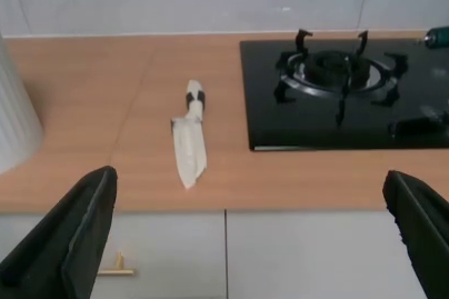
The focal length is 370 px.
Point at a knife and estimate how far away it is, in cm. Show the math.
Pixel: (187, 126)
Opposite edges: (174, 134), (202, 134)
Apparent span = 202 - 174 = 28 px
Actual span ≈ 4.0 cm
Depth = focal length × actual span / apparent span = 370 × 4.0 / 28 = 52.9 cm
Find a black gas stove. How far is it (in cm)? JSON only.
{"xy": [359, 93], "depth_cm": 59.8}
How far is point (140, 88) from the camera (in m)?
0.638
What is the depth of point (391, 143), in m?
0.502
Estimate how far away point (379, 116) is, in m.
0.553
